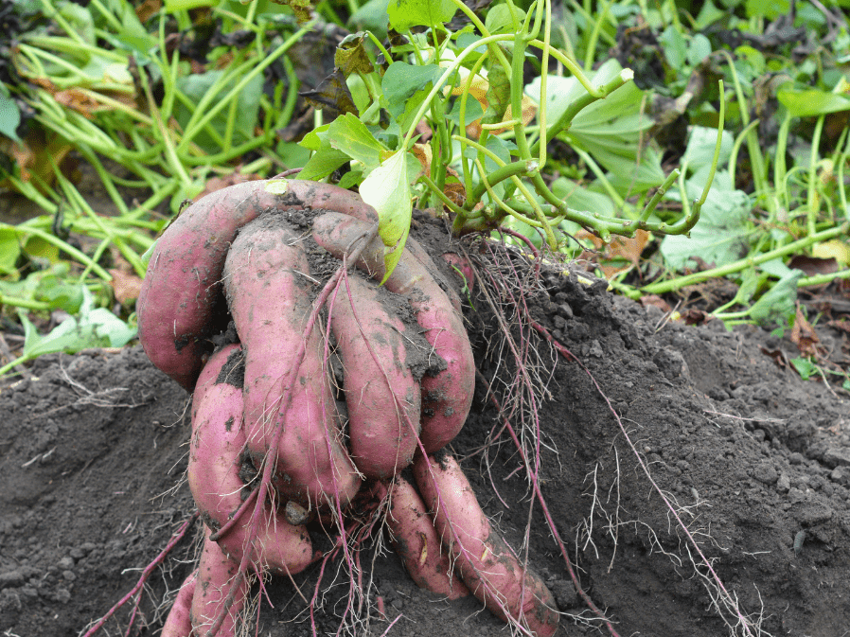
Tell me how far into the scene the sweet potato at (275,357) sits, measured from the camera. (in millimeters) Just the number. 618
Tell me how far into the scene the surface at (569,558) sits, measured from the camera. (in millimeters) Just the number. 723
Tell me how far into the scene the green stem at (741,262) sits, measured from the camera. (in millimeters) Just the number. 970
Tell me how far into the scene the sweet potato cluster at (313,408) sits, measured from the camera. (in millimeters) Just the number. 615
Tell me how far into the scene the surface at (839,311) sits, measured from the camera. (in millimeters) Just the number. 1021
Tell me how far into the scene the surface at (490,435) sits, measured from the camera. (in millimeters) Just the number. 723
